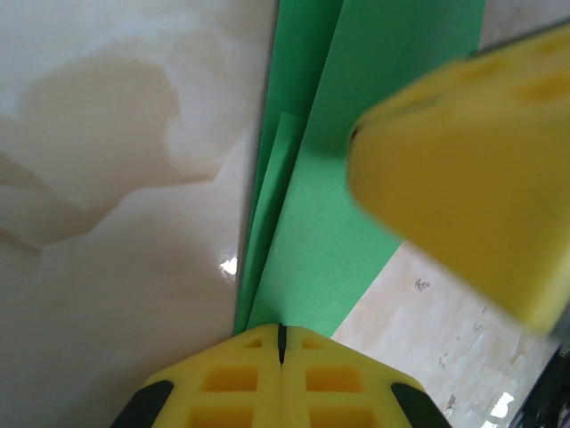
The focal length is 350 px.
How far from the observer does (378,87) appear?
0.321 feet

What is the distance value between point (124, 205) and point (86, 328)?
0.02 m

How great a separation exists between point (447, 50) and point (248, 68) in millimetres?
76

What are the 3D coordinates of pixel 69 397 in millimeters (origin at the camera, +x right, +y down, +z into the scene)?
(-40, 34, 66)

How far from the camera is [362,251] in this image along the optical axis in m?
0.11

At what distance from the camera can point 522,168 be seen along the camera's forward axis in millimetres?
45

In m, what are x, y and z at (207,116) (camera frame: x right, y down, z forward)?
(-0.015, -0.021, 0.073)

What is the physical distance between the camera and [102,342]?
68 millimetres

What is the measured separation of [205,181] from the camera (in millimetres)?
75

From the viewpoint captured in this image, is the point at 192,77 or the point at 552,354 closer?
the point at 192,77

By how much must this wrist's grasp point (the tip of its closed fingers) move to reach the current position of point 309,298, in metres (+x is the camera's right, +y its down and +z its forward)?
(0.008, -0.011, 0.005)

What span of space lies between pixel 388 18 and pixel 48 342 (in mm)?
110

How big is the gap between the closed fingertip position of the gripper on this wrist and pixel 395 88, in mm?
80

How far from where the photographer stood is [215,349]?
0.08 m

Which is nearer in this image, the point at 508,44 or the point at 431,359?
the point at 508,44

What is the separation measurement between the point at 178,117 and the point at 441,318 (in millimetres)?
148

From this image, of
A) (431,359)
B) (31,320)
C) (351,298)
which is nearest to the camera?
(31,320)

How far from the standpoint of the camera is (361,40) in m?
0.09

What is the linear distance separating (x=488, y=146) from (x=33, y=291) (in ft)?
0.24

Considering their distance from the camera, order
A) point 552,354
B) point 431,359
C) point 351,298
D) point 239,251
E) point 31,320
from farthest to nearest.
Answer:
point 552,354, point 431,359, point 351,298, point 239,251, point 31,320

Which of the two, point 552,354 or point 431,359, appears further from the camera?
point 552,354

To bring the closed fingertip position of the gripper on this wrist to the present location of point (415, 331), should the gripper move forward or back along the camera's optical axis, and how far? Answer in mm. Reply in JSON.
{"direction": "forward", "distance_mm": 54}

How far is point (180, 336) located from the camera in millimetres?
78

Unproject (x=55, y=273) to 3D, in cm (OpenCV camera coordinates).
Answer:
(-3.9, 1.0, 6.0)

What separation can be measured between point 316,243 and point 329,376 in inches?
1.38

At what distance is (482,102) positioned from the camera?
0.05 m

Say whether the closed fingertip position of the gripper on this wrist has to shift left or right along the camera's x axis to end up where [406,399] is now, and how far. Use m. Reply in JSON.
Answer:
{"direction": "right", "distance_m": 0.021}
